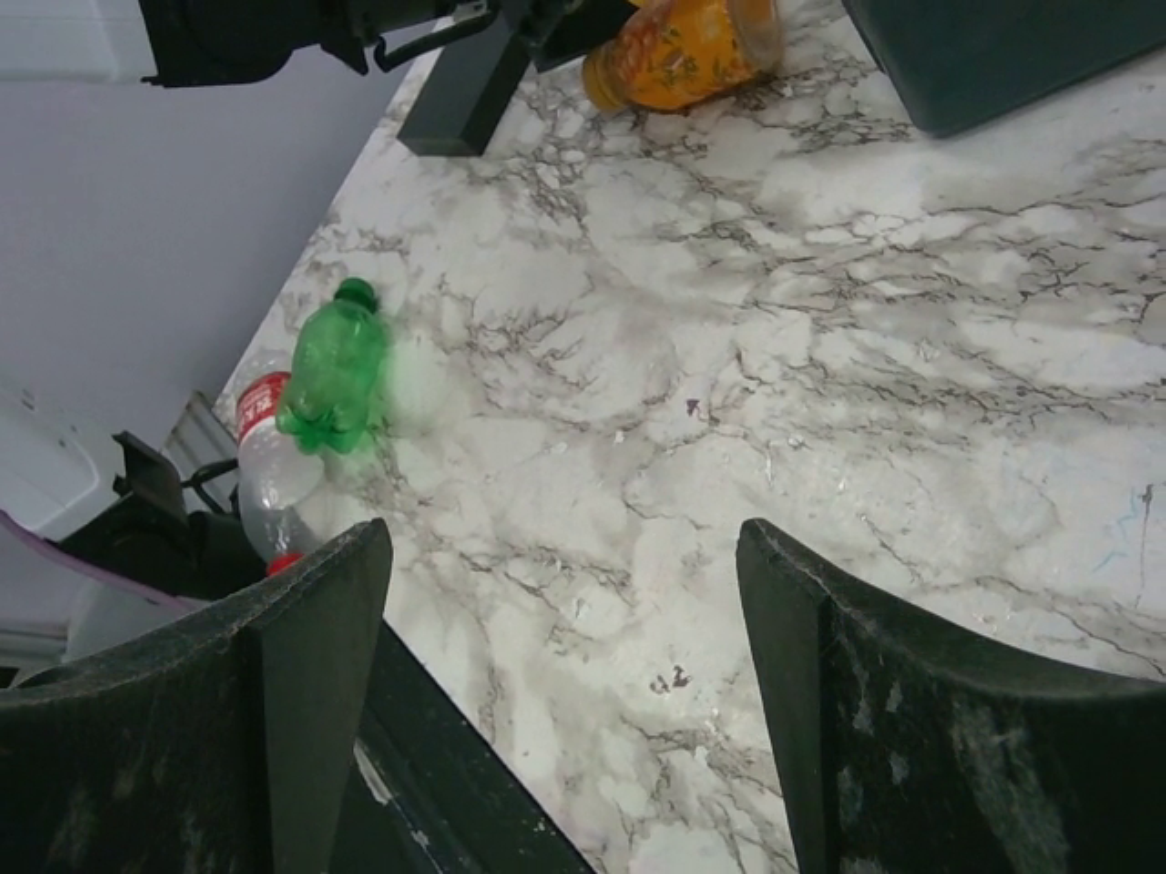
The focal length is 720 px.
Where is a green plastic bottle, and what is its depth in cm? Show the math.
Pixel: (330, 396)
Endpoints: (293, 353), (380, 380)
Size in the image = √((380 - 293)² + (380 - 353)²) = 91 px
Real size ≈ 6.4 cm
Distance = focal length · real size / size in the image = 720 · 6.4 / 91 = 50.6 cm
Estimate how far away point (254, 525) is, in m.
0.512
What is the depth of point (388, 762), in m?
0.412
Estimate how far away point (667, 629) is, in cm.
33.9
